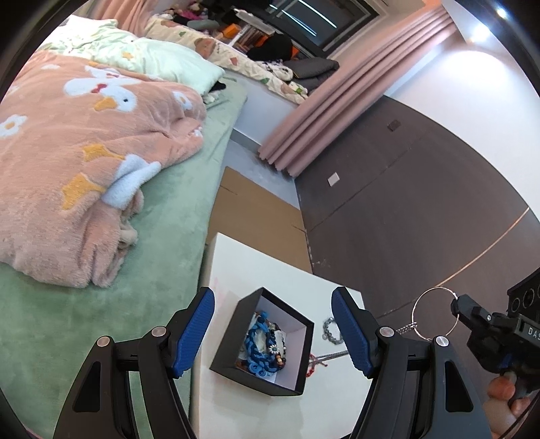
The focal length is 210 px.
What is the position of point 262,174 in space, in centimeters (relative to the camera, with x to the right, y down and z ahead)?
(-7.3, -47.7, 158.3)

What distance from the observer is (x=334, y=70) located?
53.25 inches

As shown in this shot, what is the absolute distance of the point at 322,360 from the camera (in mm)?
325

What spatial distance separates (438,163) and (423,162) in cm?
9.6

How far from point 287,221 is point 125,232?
1.229 m

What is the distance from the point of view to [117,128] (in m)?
0.217

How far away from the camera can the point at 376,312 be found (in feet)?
2.611

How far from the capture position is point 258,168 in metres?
1.595

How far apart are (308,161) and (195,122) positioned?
1.354 metres

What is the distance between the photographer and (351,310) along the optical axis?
0.092 metres

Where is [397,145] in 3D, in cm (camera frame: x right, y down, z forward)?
(78.5, -56.0, 103.5)

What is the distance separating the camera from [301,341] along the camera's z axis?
0.275m

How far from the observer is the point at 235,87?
3.509ft

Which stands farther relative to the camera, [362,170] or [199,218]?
[362,170]

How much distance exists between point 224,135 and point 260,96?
1.059 meters

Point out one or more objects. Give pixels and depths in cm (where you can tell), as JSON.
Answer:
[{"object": "thin silver ring", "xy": [434, 312]}, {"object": "pink duck-print blanket", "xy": [84, 152]}, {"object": "green cover", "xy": [189, 216], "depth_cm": 32.9}, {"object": "blue braided bracelet", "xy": [258, 348]}]

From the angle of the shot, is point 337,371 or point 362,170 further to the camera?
point 362,170

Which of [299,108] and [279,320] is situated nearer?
[279,320]
